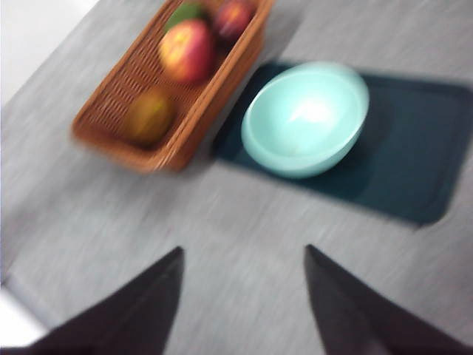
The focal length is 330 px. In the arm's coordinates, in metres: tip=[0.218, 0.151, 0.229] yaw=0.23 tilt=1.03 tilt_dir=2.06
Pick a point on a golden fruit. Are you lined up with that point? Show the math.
Golden fruit: at (150, 116)
Going straight down, the gripper lands at: (338, 342)
Offset right in the picture ≈ -0.185 m
Offset up in the picture ≈ 0.263 m
Picture right, in the arm's axes = (cos(yaw), sin(yaw)) = (cos(0.23), sin(0.23)) = (0.974, 0.228)
Picture up, in the arm's axes = (-sin(yaw), cos(yaw)) = (-0.228, 0.974)
Move = offset right × picture right + offset up × picture up = -0.185 × (0.974, 0.228) + 0.263 × (-0.228, 0.974) = (-0.240, 0.214) m
Target = tip + move = (0.218, 0.151) + (-0.240, 0.214) = (-0.022, 0.365) m
Length of the move = √((-0.240)² + 0.214²) = 0.322 m
Lined up (within 0.02 m)? 0.322 ≥ 0.02, so no
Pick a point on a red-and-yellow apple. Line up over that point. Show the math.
Red-and-yellow apple: at (187, 49)
Going straight down, the gripper lands at: (338, 342)
Offset right in the picture ≈ -0.125 m
Offset up in the picture ≈ 0.339 m
Picture right, in the arm's axes = (cos(yaw), sin(yaw)) = (cos(0.23), sin(0.23)) = (0.974, 0.228)
Picture up, in the arm's axes = (-sin(yaw), cos(yaw)) = (-0.228, 0.974)
Move = offset right × picture right + offset up × picture up = -0.125 × (0.974, 0.228) + 0.339 × (-0.228, 0.974) = (-0.199, 0.302) m
Target = tip + move = (0.218, 0.151) + (-0.199, 0.302) = (0.019, 0.453) m
Length of the move = √((-0.199)² + 0.302²) = 0.362 m
Lined up before moving (within 0.02 m)? 0.362 ≥ 0.02, so no
